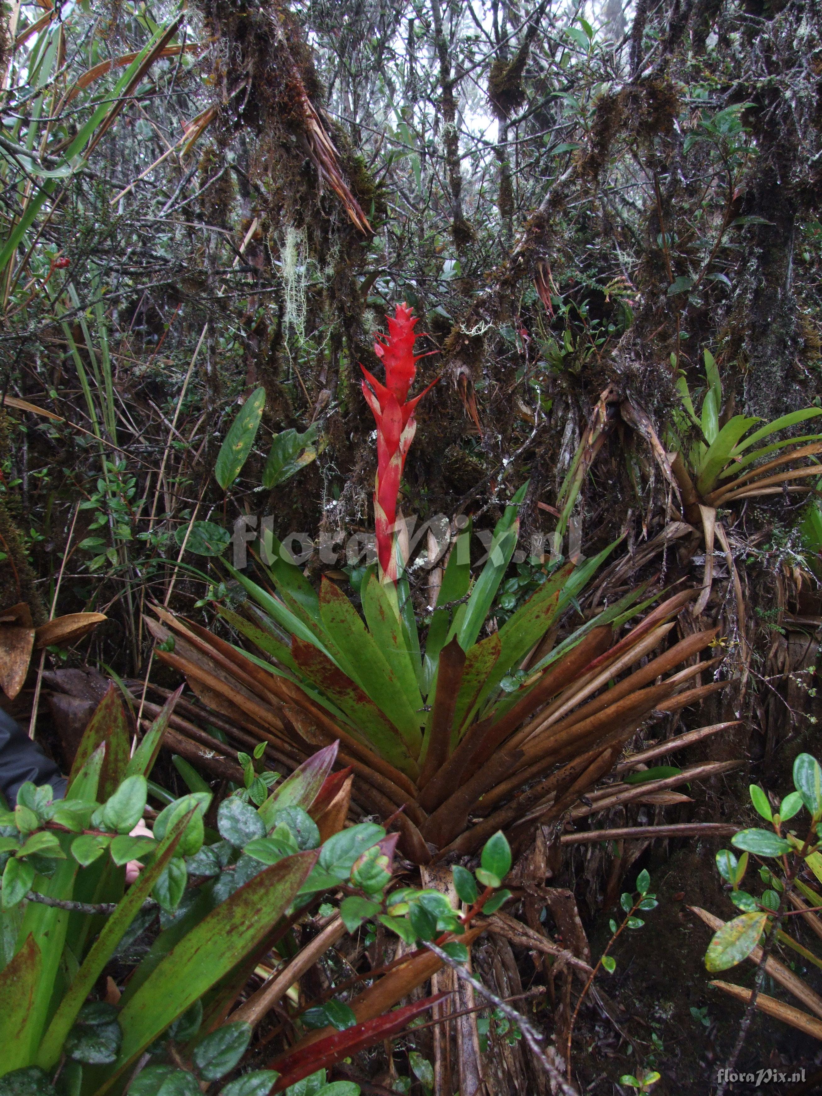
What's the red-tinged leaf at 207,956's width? 44 millimeters
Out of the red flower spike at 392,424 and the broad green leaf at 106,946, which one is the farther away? the red flower spike
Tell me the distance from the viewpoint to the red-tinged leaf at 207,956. 593 millimeters
